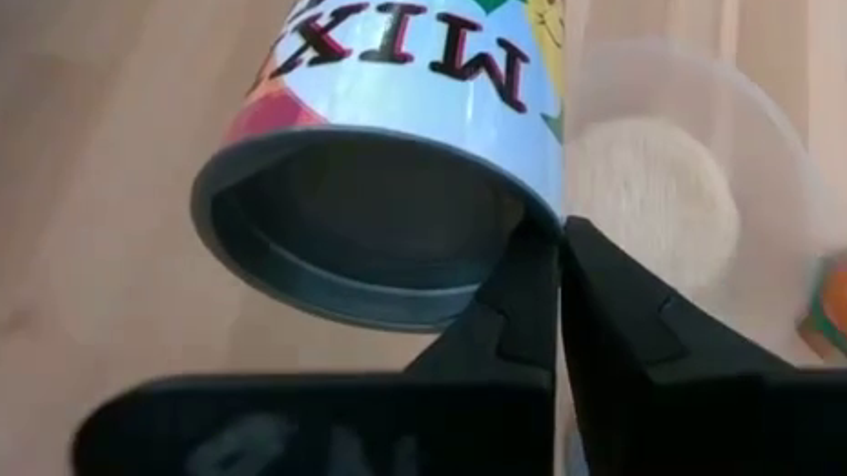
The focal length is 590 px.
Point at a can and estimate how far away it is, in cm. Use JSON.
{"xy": [387, 163], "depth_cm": 12.0}
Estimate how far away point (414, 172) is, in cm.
12.1
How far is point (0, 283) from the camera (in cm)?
26.3
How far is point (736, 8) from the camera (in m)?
0.372
